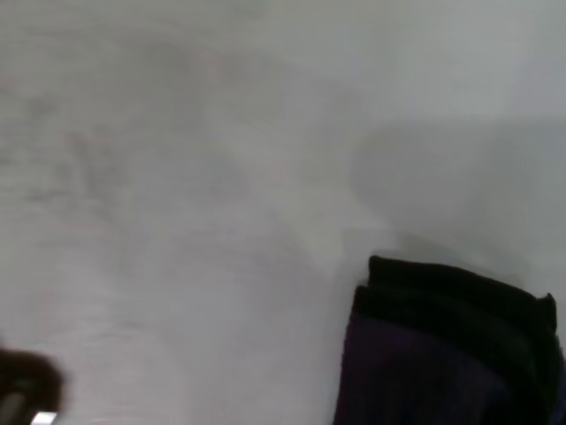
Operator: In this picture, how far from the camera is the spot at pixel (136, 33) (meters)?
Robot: ~0.265 m.
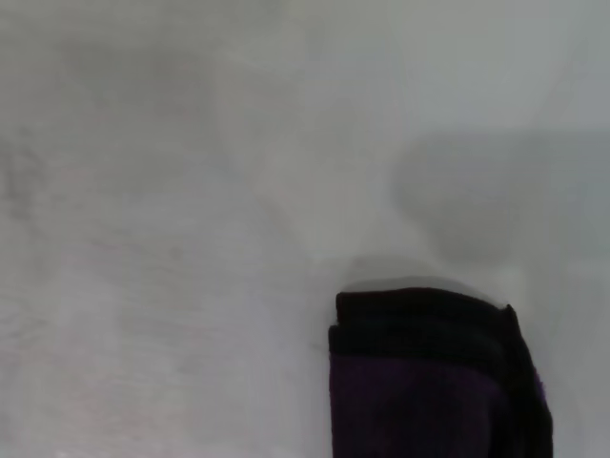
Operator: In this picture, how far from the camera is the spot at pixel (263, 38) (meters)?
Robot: ~0.286 m.
